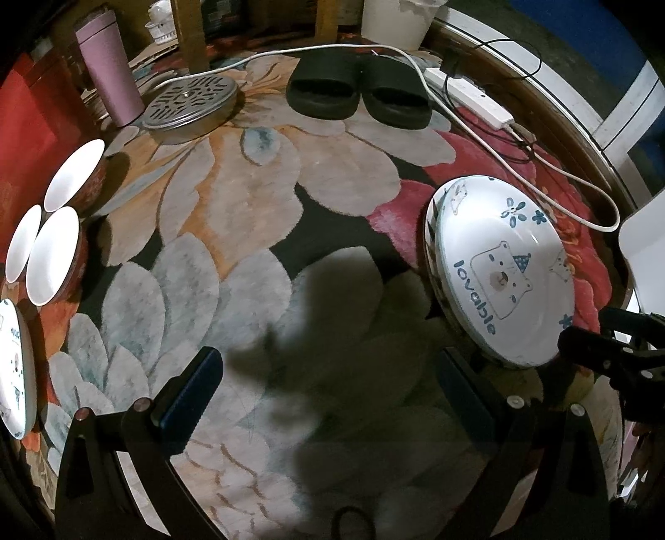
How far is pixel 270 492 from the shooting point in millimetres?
141

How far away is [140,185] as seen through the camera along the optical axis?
222 millimetres

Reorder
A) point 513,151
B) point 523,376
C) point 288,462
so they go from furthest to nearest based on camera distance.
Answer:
point 513,151
point 523,376
point 288,462

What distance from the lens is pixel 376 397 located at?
0.583 feet

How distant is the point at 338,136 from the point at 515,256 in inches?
9.40

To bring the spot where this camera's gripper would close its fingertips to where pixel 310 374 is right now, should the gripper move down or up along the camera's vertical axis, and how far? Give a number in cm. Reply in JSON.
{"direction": "down", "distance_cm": 3.7}

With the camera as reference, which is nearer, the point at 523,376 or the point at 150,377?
the point at 150,377

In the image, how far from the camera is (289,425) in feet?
0.539

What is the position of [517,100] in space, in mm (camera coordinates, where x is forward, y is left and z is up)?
(366, -430, 409)

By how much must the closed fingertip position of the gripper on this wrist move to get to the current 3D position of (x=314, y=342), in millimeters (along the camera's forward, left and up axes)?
(58, 13, -15)

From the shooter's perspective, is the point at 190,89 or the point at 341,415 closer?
the point at 341,415

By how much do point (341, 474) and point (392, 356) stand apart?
105 millimetres

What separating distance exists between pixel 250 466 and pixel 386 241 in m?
0.222

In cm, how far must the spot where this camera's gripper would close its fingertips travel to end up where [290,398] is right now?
7.5

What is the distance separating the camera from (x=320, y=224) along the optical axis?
223mm

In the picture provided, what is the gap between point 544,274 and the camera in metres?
0.211

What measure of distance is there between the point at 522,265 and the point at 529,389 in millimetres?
130

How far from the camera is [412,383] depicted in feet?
0.602

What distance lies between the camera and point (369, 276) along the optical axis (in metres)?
0.211

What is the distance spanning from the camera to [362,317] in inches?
7.82

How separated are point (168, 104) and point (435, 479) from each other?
20.02 inches

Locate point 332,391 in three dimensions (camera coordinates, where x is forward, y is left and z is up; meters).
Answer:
(0.177, 0.000, -0.085)

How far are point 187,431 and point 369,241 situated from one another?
19.5 centimetres

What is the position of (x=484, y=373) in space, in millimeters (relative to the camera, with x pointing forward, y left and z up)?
(190, -137, -87)

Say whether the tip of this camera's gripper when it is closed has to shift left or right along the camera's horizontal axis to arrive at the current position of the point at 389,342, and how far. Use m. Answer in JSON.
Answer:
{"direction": "right", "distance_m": 0.045}

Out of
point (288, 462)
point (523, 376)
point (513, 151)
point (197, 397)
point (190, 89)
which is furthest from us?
point (513, 151)

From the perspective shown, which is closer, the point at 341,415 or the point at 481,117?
the point at 341,415
